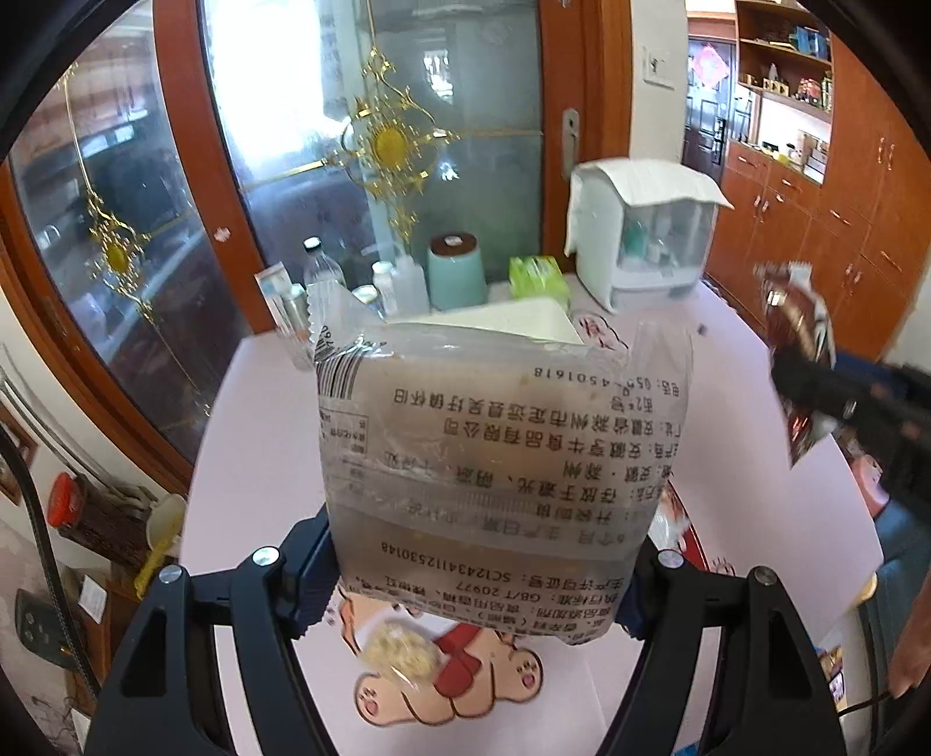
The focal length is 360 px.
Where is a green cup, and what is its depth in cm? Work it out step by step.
Pixel: (457, 274)
Opposite edges: (427, 275), (482, 266)
Size in the image = sqrt((482 - 427)^2 + (275 - 266)^2) = 56 px
Physical size ≈ 10.3 cm
Depth = focal length * physical size / size in the image = 360 * 10.3 / 56 = 66.2 cm
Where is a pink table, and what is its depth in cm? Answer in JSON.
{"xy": [262, 419], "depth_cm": 54.7}
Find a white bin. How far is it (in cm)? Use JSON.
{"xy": [501, 320], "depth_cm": 56.7}
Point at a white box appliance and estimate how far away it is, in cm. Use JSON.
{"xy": [646, 245], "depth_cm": 55.6}
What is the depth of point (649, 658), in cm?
4.3
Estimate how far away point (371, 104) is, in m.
0.449
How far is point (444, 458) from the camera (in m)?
0.069
